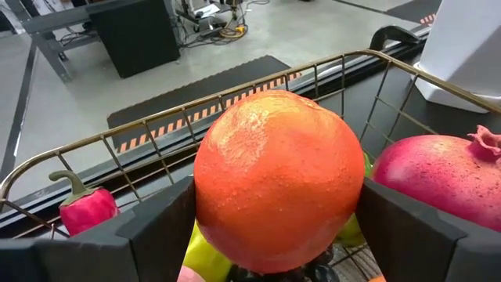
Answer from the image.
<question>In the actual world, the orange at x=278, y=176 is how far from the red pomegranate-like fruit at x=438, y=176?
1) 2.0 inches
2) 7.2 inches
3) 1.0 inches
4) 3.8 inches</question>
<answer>4) 3.8 inches</answer>
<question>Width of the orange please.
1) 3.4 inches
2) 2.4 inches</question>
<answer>2) 2.4 inches</answer>
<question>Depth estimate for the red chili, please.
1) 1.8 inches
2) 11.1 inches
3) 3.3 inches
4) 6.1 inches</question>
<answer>4) 6.1 inches</answer>
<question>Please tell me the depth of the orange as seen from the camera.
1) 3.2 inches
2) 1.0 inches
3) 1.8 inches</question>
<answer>1) 3.2 inches</answer>
